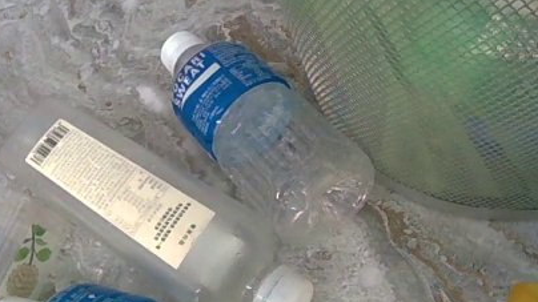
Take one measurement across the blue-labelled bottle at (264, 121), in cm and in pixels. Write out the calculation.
Real size ≈ 5.8 cm
Endpoints: (221, 165), (294, 92)
Size in the image = sqrt((294 - 221)^2 + (165 - 92)^2) = 103 px
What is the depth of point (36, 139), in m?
0.31
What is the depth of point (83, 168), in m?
0.29
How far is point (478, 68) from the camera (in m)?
0.17
